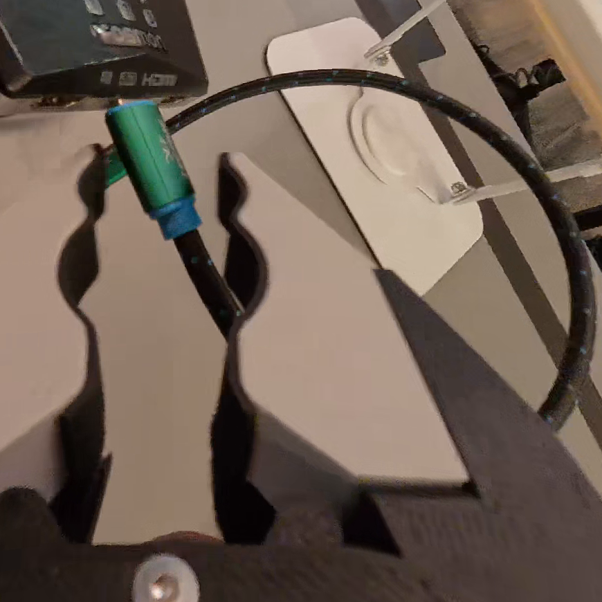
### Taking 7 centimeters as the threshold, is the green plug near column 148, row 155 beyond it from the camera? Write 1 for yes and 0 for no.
1

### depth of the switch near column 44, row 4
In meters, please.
0.090 meters.

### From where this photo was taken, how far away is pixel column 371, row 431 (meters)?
0.075 meters.

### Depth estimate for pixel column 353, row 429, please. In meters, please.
0.075 meters.

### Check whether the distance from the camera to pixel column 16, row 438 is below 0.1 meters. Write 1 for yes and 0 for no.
1

